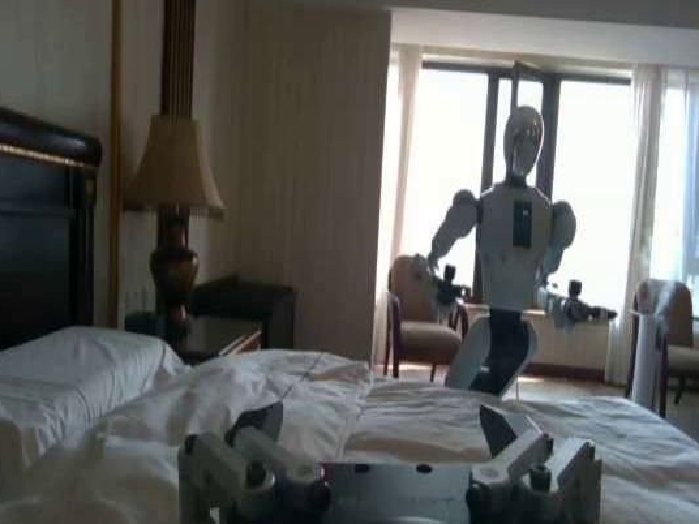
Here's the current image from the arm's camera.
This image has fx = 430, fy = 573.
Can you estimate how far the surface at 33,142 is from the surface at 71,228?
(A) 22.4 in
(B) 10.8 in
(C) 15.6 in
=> B
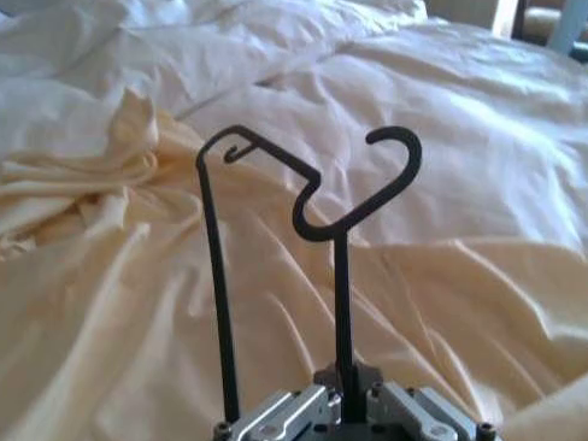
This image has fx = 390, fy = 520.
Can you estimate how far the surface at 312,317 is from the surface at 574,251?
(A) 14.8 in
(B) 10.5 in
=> B
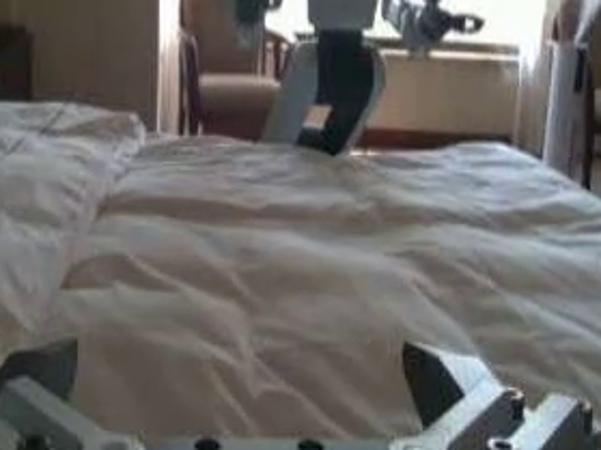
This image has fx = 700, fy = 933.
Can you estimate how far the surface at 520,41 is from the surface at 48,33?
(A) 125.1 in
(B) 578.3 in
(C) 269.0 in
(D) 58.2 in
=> A
